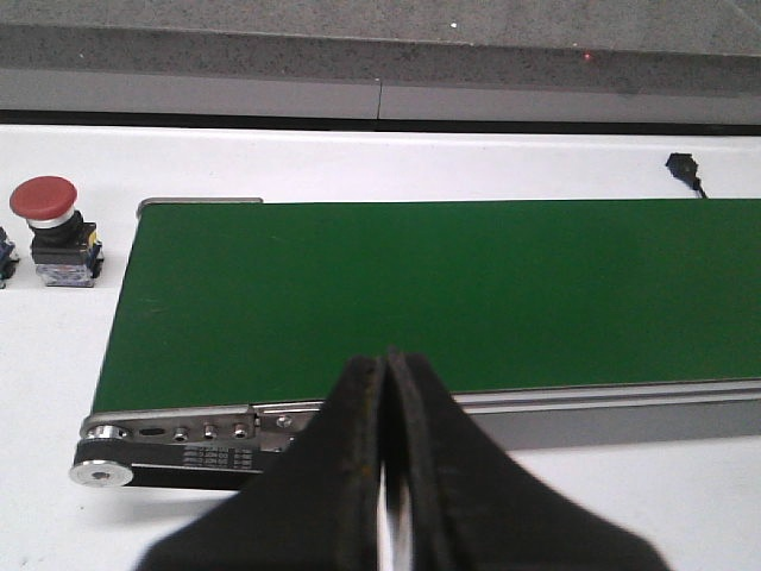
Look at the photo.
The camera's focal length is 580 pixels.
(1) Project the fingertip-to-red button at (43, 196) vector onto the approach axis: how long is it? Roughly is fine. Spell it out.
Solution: Twenty-seven centimetres.
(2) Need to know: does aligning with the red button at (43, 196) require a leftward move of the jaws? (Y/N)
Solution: Y.
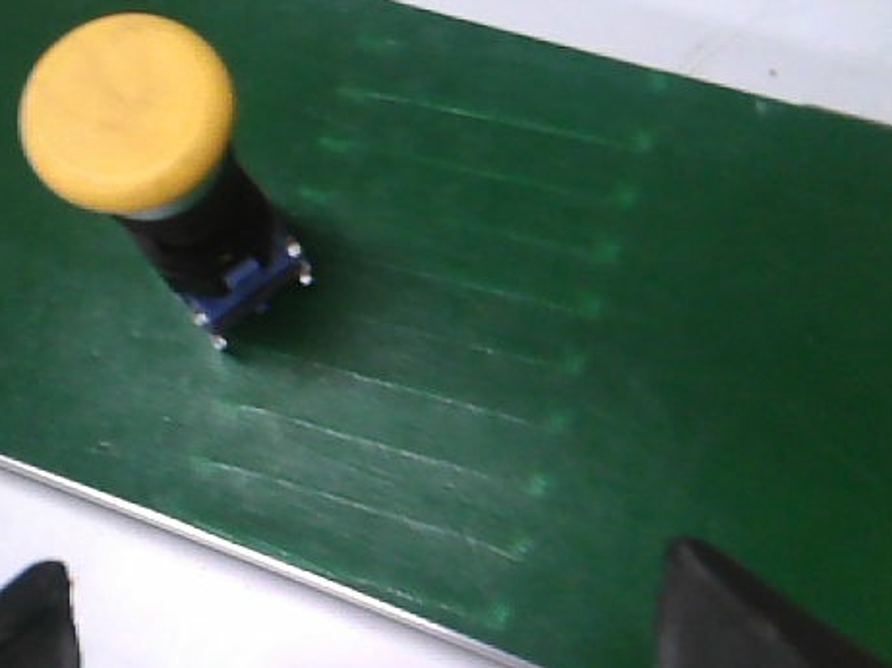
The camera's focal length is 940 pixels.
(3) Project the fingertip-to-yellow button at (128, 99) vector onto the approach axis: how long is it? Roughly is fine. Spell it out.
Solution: Six centimetres.
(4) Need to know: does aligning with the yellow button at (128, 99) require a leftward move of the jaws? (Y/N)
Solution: Y.
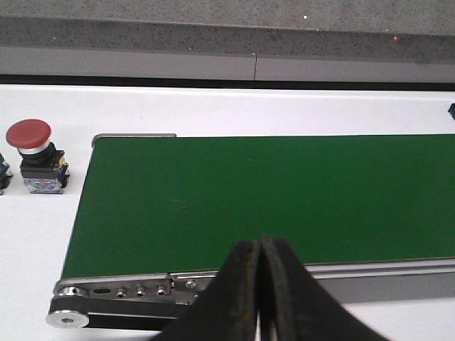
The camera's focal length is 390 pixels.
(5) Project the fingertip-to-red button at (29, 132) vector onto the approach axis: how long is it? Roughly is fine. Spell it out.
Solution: Twenty-seven centimetres.
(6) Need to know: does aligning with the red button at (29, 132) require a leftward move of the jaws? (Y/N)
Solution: Y.
